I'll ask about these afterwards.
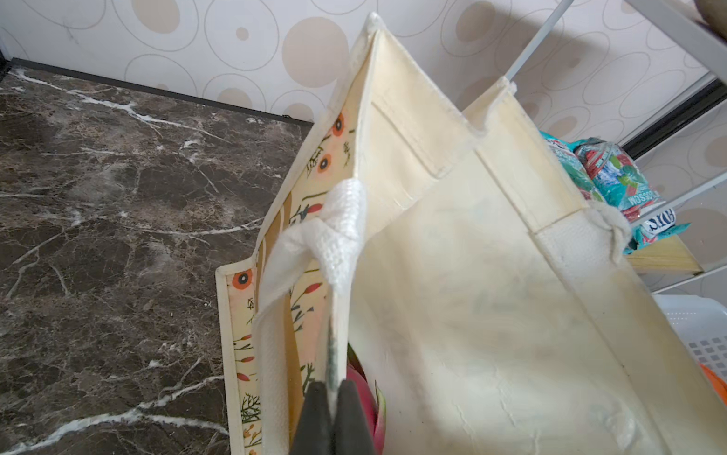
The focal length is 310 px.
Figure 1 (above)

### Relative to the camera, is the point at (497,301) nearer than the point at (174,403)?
yes

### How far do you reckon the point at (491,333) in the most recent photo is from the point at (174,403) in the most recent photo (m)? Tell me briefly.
That's roughly 0.275 m.

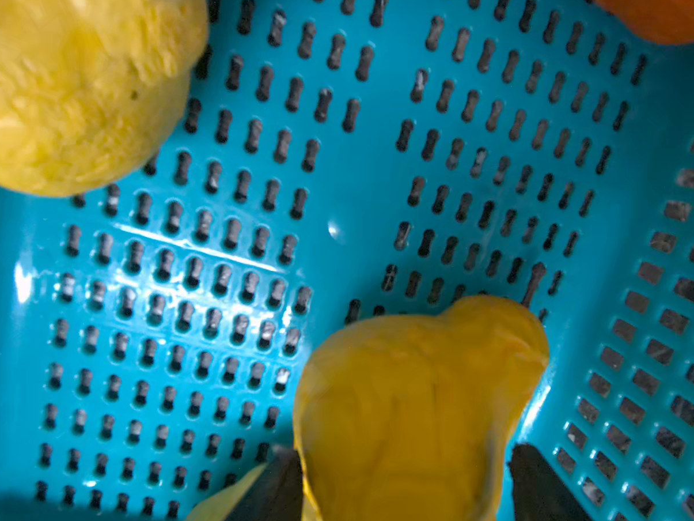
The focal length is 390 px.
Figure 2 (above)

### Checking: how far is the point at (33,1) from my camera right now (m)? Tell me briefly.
The point at (33,1) sits about 0.070 m away.

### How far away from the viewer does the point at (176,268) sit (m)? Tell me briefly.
It's 0.136 m away.

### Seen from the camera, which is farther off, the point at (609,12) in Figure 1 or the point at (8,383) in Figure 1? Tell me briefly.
It would be the point at (609,12) in Figure 1.

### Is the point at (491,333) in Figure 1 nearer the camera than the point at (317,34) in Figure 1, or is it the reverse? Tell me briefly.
Looks like the point at (491,333) in Figure 1.

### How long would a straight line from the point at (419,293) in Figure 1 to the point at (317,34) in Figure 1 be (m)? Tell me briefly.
Close to 0.394 m.

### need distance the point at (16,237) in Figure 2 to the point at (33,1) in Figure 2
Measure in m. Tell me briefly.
My estimate is 0.083 m.

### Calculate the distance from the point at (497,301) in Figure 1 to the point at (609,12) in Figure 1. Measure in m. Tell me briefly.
Approximately 0.553 m.

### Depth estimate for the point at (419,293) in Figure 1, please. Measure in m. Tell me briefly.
Close to 0.255 m.

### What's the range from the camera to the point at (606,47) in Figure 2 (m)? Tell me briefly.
0.114 m.

